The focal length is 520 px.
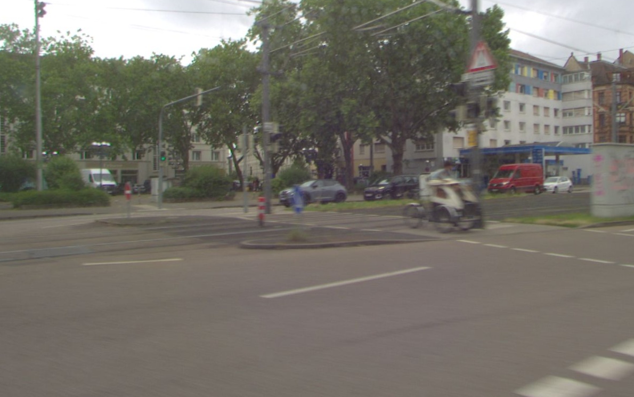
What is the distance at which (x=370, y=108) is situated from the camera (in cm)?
4267

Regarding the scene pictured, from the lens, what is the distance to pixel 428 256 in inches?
363

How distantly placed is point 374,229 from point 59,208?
2142 cm

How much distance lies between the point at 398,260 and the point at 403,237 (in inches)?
91.9

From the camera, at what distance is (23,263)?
890 cm

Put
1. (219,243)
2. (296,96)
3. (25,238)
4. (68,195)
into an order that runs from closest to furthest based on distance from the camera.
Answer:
(219,243)
(25,238)
(68,195)
(296,96)

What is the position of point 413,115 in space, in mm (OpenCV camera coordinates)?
(9501, -7858, 50784)

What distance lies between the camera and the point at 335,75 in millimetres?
45369

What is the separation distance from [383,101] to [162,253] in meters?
34.8

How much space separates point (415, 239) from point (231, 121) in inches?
2113

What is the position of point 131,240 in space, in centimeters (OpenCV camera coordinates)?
(-410, 89, 1194)

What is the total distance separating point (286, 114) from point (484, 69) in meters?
34.3

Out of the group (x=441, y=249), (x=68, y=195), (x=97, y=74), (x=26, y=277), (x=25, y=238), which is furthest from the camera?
(x=97, y=74)

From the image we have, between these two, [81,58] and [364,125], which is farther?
[81,58]

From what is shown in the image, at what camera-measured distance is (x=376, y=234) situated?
1189 centimetres

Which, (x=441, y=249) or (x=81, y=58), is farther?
(x=81, y=58)

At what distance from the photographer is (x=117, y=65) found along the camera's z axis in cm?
6006

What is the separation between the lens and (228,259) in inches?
360

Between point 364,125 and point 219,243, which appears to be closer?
point 219,243

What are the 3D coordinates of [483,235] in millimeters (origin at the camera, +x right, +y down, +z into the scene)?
(3801, 808, 11773)

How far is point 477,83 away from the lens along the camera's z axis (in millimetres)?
12588

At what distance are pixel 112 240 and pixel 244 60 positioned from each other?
52133 mm

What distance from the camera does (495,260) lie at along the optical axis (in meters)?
8.78
